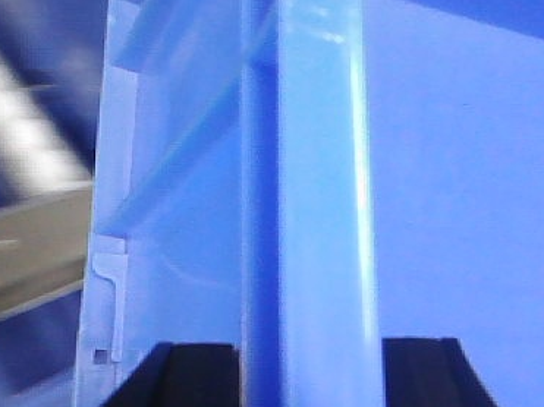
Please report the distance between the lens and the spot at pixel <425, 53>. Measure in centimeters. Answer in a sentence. Measured from the camera, the spot at pixel <425, 53> is 32.9 centimeters away.
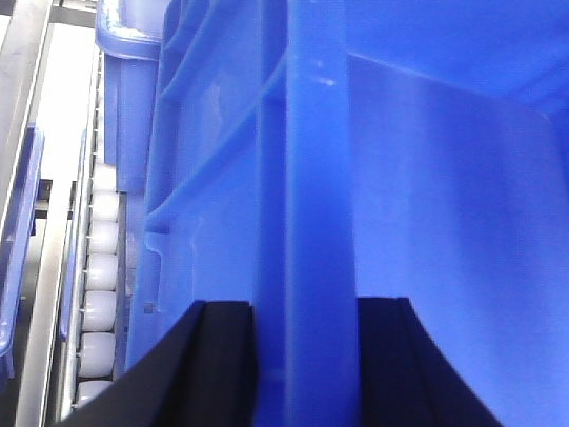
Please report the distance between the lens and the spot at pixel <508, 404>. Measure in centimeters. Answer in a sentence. Measured from the camera, the spot at pixel <508, 404> is 30.0 centimeters away.
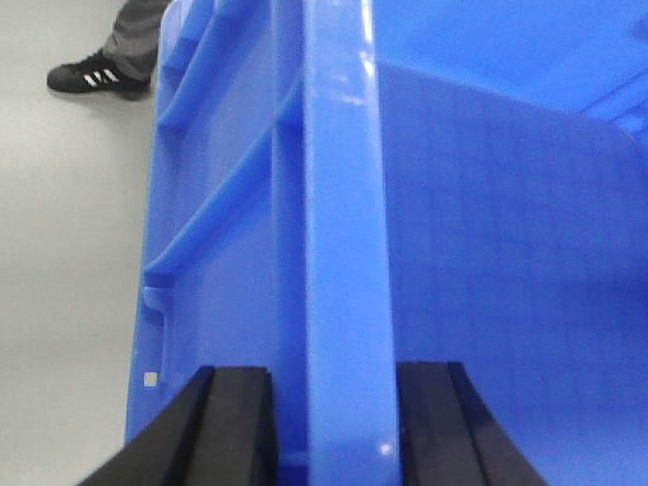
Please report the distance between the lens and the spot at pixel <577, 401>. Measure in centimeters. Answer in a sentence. Measured from the camera, the spot at pixel <577, 401> is 32.1 centimeters away.
